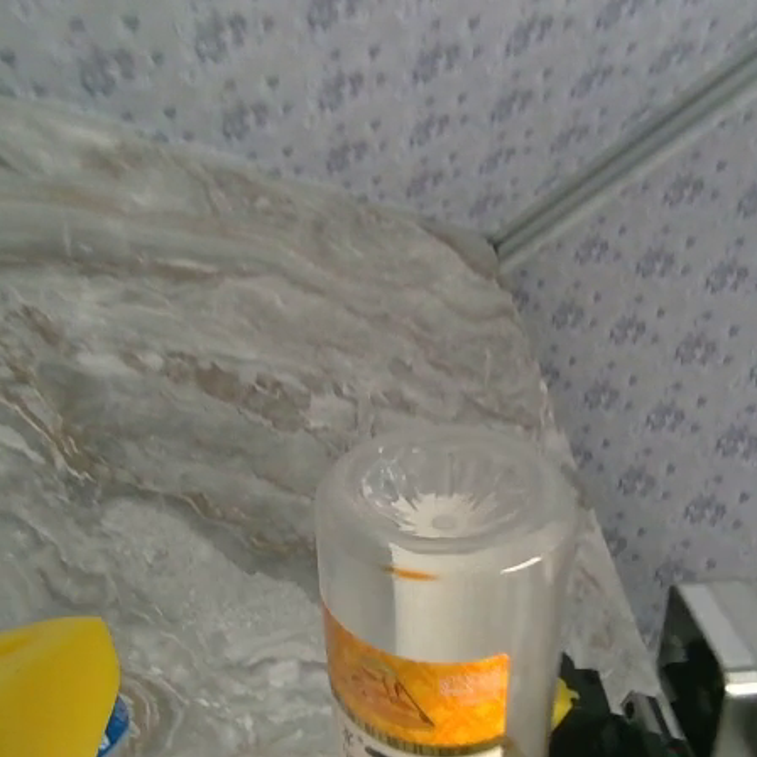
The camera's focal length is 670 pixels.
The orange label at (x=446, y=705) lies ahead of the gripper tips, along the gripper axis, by 1 in.
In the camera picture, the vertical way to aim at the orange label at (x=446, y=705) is down.
